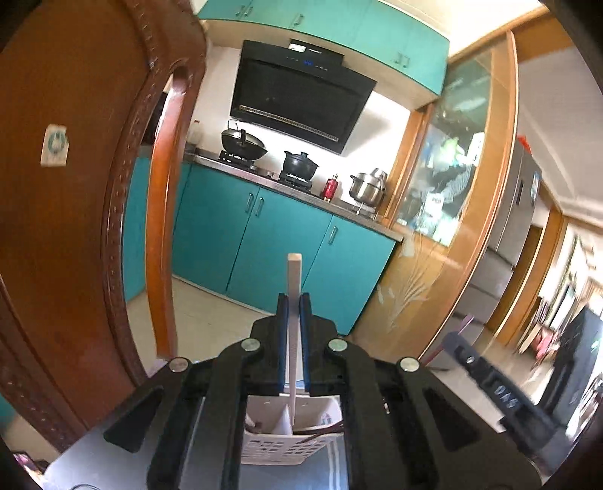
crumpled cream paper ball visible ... no
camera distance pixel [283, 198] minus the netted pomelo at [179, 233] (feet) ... no netted pomelo in this image
